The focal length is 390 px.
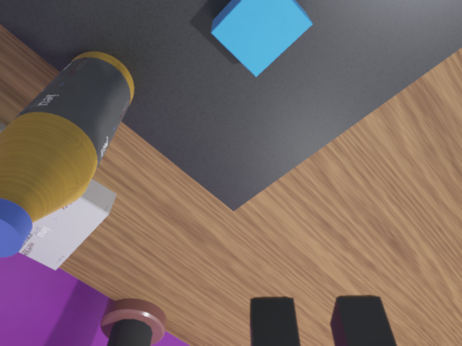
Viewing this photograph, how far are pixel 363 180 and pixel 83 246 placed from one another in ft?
1.111

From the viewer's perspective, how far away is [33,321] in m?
0.566

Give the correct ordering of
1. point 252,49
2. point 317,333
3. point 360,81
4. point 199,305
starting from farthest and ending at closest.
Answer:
1. point 317,333
2. point 199,305
3. point 360,81
4. point 252,49

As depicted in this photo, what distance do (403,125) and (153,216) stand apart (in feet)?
0.928

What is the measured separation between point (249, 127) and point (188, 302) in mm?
286

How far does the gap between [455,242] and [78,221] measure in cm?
43.4

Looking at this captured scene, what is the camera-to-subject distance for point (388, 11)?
0.319 m

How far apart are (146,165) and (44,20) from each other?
0.526 ft

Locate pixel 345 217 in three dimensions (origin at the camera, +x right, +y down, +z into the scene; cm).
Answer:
(13.2, 5.1, 44.9)

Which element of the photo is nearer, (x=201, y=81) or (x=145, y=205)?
(x=201, y=81)

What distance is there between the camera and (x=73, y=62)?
32.3 centimetres

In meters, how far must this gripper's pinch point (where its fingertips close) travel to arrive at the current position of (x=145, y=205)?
0.347

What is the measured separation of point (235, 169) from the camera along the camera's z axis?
41.1 centimetres

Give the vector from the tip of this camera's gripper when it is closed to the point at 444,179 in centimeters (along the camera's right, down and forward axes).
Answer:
(20.2, -3.3, 29.9)

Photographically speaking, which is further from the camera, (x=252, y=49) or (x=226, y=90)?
(x=226, y=90)

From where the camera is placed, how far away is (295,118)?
376 millimetres

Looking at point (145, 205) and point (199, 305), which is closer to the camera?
point (145, 205)

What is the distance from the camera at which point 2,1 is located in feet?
1.044

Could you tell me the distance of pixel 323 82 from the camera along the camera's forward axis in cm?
35.5

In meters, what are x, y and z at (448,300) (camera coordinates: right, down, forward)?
(0.295, 0.175, 0.534)

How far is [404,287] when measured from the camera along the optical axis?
0.519 meters

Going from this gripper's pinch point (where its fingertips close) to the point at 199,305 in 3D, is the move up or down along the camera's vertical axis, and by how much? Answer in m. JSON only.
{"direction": "down", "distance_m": 0.145}

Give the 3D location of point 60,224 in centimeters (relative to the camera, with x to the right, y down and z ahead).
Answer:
(-17.9, 5.4, 41.4)

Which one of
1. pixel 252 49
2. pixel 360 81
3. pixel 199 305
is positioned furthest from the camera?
pixel 199 305

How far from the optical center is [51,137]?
9.06 inches

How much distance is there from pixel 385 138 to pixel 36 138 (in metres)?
0.312

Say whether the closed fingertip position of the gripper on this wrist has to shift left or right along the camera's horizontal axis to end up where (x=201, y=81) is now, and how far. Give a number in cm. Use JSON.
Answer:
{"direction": "left", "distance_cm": 5.1}
